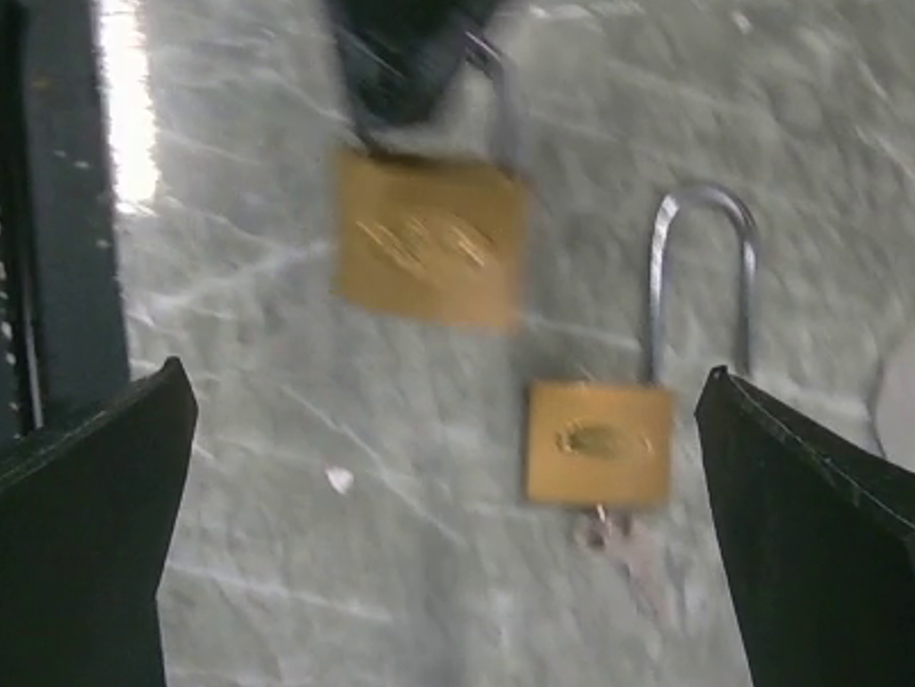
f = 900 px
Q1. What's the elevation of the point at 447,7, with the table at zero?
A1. 0.207 m

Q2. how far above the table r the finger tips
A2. 0.198 m

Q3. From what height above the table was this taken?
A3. 0.347 m

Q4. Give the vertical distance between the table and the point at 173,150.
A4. 0.000 m

